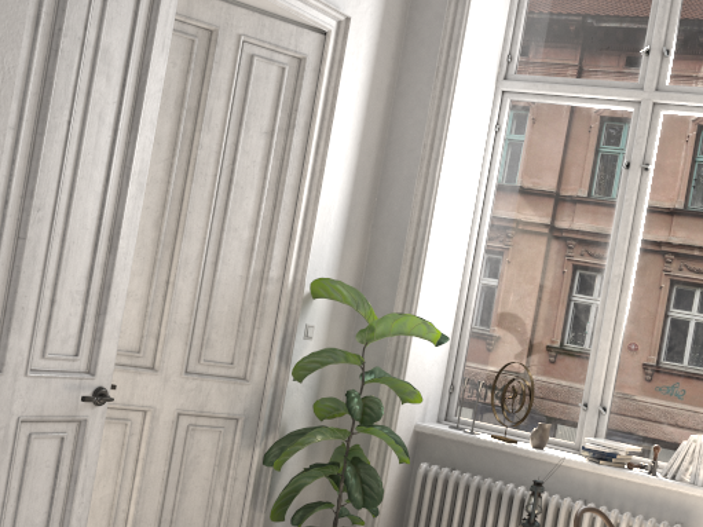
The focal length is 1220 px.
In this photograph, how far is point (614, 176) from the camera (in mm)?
6478

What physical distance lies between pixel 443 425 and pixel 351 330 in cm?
74

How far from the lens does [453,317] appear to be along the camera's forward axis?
680 cm

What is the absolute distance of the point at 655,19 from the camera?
642 cm

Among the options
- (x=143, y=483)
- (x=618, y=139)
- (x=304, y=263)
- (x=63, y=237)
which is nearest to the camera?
(x=63, y=237)

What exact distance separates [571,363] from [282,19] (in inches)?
92.2

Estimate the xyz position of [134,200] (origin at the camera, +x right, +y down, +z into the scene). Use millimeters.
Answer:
(-885, -256, 5062)

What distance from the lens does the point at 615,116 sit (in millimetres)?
6516

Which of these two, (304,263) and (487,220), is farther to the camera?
(487,220)

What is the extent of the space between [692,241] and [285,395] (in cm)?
223

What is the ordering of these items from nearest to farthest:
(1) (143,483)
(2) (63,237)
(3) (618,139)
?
(2) (63,237) < (1) (143,483) < (3) (618,139)

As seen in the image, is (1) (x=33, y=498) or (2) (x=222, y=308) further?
(2) (x=222, y=308)

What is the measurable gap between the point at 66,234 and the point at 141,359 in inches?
40.4

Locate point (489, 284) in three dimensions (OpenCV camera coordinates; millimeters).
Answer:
(770, 116, 6788)

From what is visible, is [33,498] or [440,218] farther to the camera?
[440,218]

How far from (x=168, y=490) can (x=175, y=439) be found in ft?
0.80

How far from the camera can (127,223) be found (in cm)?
505

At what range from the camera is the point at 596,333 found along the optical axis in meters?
6.41

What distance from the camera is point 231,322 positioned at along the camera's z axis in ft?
19.3

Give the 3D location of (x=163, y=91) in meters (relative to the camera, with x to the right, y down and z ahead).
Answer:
(-0.85, -0.77, 5.60)

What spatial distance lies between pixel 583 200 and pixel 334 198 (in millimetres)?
1365

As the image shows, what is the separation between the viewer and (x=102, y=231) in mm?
4947

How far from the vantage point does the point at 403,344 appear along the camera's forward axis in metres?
6.44
